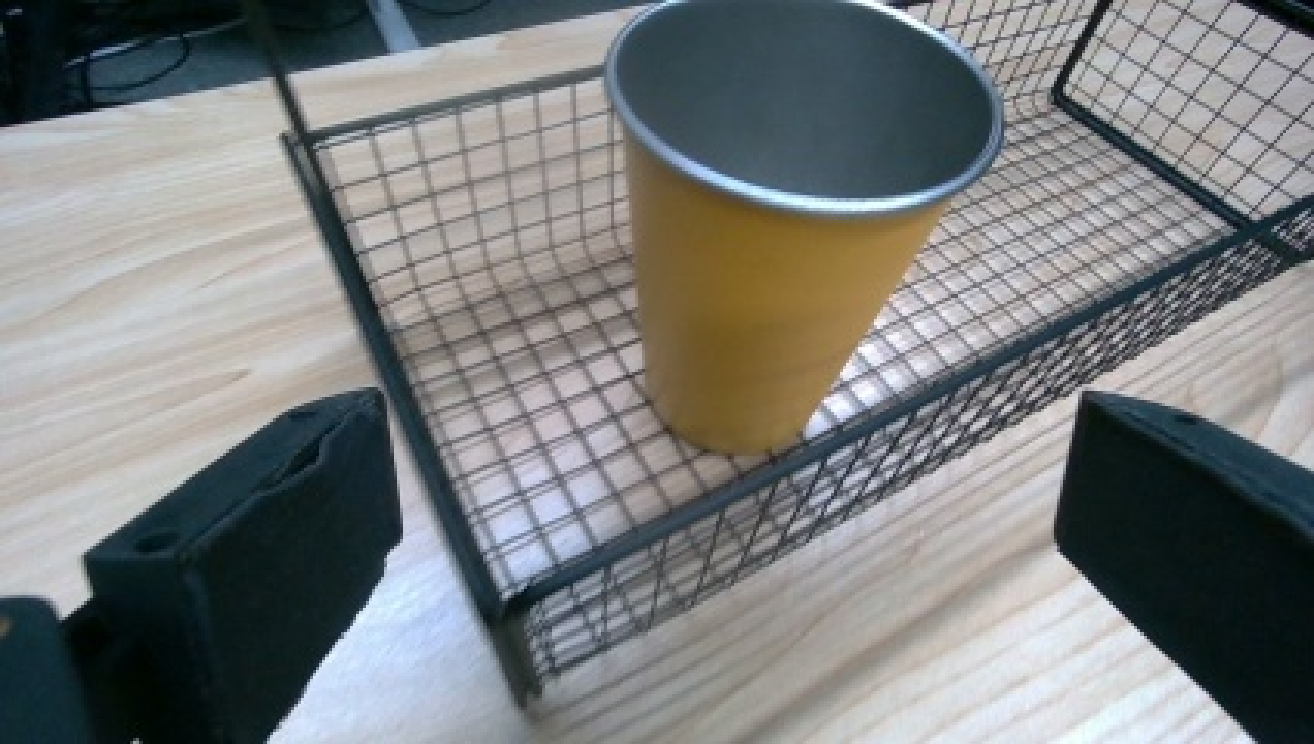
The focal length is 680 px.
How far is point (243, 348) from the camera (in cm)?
23.1
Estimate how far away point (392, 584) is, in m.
0.187
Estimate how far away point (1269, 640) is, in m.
0.060
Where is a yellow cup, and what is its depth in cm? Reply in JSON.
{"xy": [791, 218], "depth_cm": 12.1}
